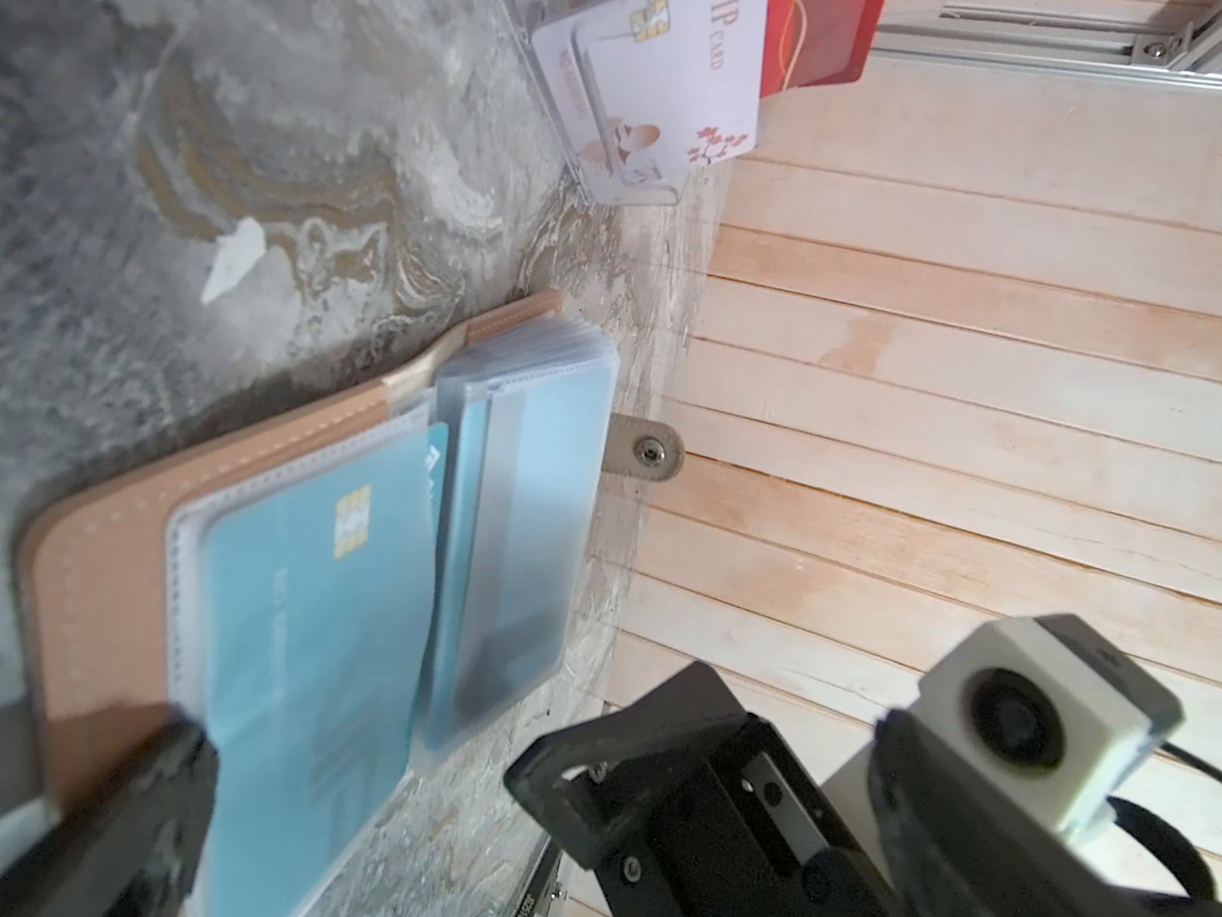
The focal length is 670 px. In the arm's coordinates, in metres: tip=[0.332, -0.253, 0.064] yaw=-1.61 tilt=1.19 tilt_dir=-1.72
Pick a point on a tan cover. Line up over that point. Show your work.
Tan cover: at (93, 571)
Going straight down, the gripper lands at: (280, 654)
Error right in the picture ≈ -0.016 m
Error up in the picture ≈ 0.033 m
Picture right, in the arm's axes = (cos(yaw), sin(yaw)) = (cos(-1.61), sin(-1.61)) = (-0.039, -0.999)
Picture up, in the arm's axes = (-sin(yaw), cos(yaw)) = (0.999, -0.039)
Move = error right · picture right + error up · picture up = -0.016 · (-0.039, -0.999) + 0.033 · (0.999, -0.039) = (0.034, 0.015) m
Goal = tip + move = (0.332, -0.253) + (0.034, 0.015) = (0.366, -0.238) m
Length of the move = √(0.034² + 0.015²) = 0.037 m
Lined up before the move (within 0.02 m)? 0.037 ≥ 0.02, so no
